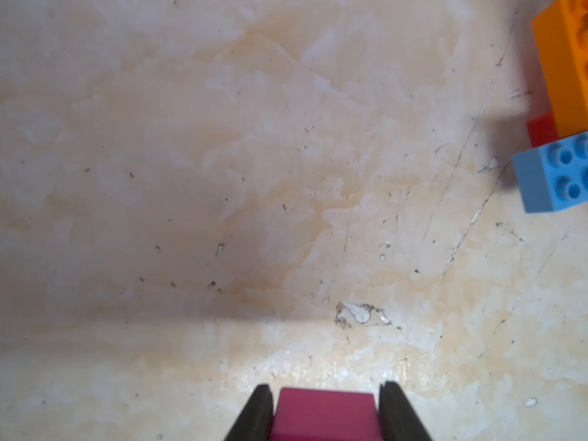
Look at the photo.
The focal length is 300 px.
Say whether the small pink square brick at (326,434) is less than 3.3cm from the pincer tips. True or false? true
